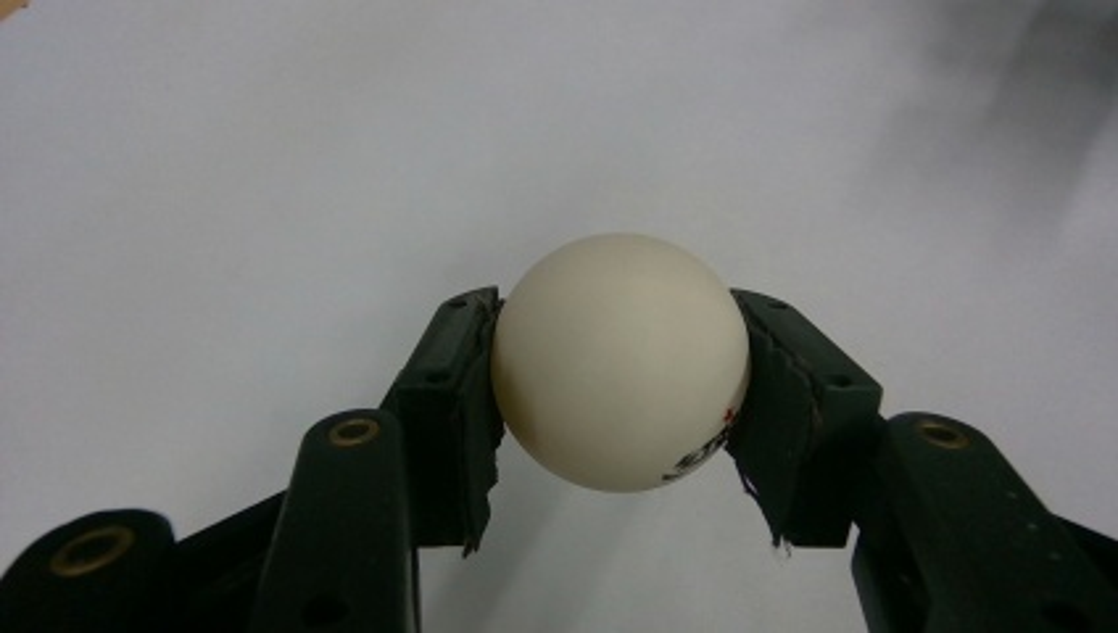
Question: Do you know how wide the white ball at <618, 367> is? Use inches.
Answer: About 1.3 inches

